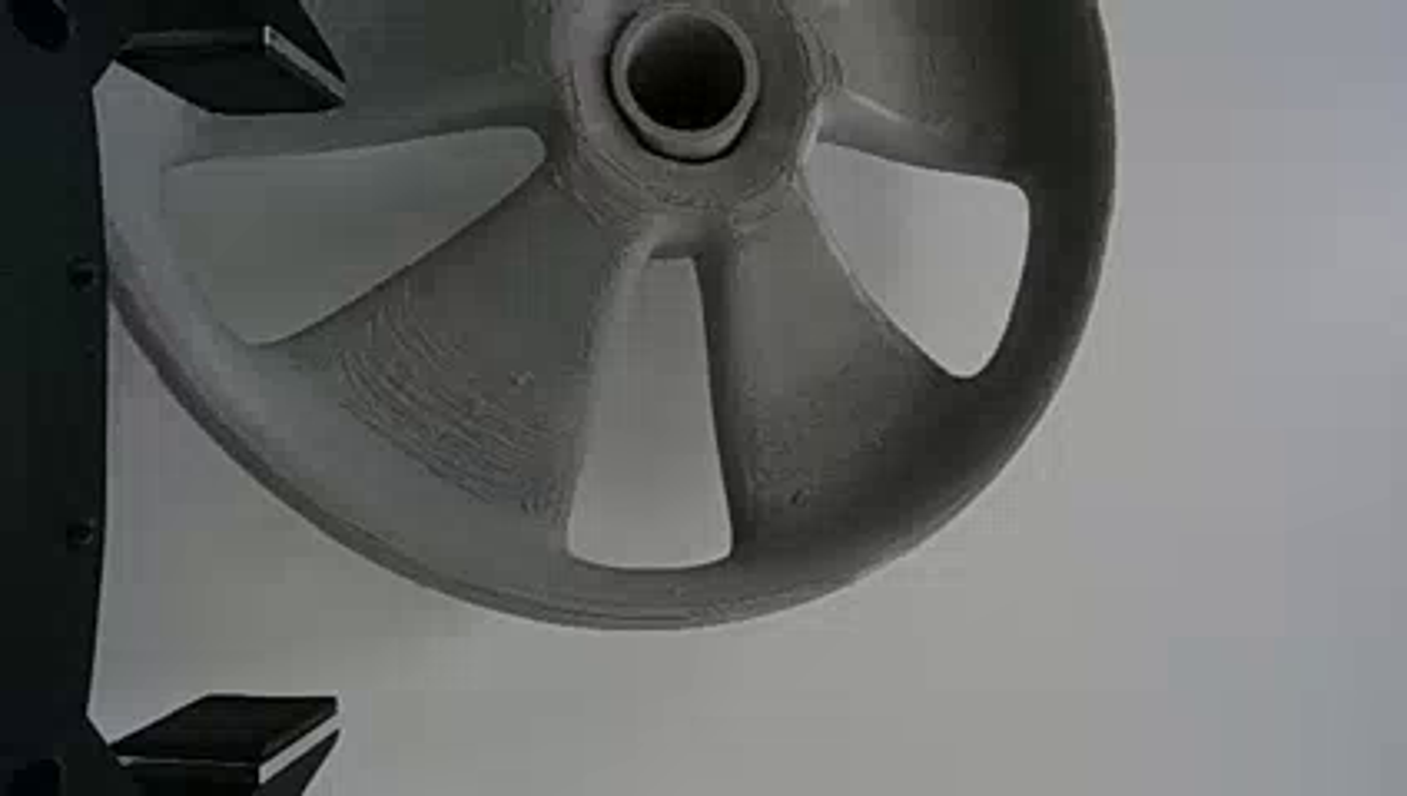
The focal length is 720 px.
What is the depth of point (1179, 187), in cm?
33.2
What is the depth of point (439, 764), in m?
0.276
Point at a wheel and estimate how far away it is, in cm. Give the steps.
Position in the image: (403, 416)
Edges: (124, 313), (1086, 313)
Span in pixels = 1086 − 124 = 962 px
True span ≈ 24.5 cm
Distance = focal length × true span / span in pixels = 720 × 24.5 / 962 = 18.3 cm
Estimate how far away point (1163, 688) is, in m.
0.319
